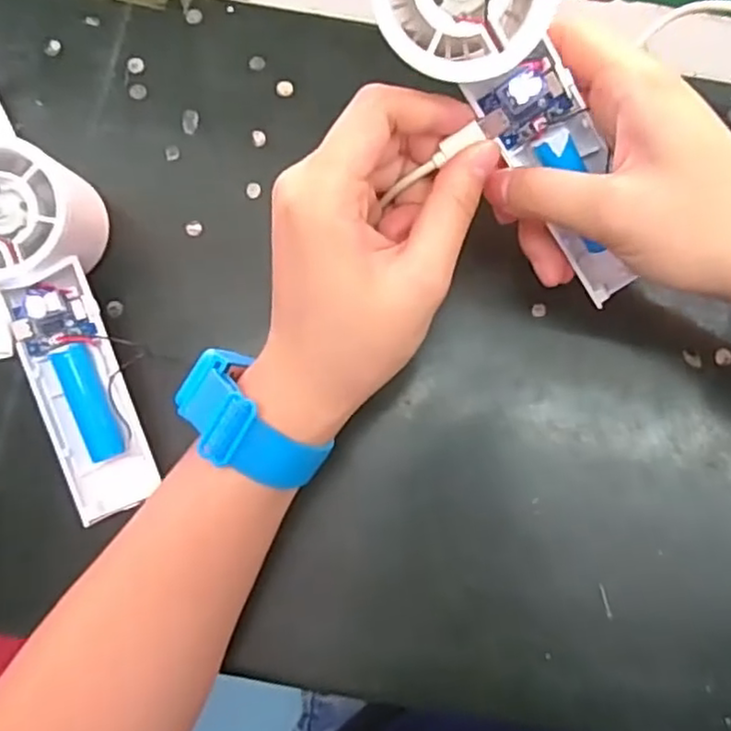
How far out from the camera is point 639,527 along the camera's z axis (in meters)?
0.29

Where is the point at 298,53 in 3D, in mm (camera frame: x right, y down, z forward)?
(-33, -155, 325)

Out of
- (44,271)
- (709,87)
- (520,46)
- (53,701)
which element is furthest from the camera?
(709,87)

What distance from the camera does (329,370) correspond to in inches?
9.09

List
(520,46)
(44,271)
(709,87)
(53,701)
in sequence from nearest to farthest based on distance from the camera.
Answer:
(520,46) < (53,701) < (44,271) < (709,87)

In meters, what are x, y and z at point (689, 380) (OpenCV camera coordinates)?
(0.147, 0.007, 0.294)

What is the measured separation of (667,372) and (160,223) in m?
0.24

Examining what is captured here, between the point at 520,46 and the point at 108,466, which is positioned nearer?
the point at 520,46

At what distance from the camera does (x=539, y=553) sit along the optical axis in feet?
0.96

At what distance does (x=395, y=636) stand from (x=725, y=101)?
296 mm

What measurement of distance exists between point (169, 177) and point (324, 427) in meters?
0.16

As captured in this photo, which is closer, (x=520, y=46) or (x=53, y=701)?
(x=520, y=46)

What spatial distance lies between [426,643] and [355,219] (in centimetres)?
18.6

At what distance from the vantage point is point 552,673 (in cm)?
28.6

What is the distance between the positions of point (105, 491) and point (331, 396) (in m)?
0.13

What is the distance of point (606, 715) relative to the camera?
0.927 ft

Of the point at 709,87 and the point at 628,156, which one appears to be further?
the point at 709,87

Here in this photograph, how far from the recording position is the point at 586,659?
28.6cm

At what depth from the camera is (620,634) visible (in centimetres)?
28.8

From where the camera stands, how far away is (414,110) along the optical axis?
0.22m

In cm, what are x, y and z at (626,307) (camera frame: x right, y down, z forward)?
(12.2, -2.7, 30.3)

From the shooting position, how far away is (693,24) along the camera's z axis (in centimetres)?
30.8

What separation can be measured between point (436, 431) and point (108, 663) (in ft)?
0.50
